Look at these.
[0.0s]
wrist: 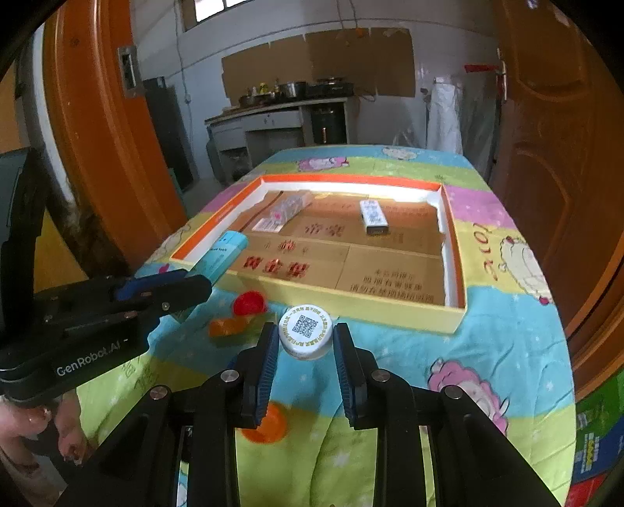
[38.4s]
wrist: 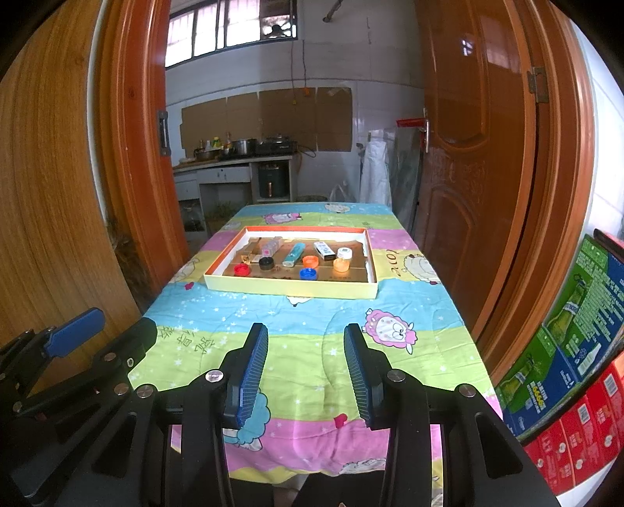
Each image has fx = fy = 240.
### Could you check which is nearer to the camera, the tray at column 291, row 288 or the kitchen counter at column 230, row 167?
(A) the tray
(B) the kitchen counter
A

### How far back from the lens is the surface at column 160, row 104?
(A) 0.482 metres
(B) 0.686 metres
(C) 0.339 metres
C

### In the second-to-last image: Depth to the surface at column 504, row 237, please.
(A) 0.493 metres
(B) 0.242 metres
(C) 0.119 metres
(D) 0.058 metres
B

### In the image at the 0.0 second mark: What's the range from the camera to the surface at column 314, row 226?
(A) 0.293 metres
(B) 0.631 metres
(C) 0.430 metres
A

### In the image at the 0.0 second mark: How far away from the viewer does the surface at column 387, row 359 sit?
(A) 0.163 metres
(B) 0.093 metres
A

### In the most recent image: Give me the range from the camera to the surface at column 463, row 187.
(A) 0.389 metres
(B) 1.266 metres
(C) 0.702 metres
C

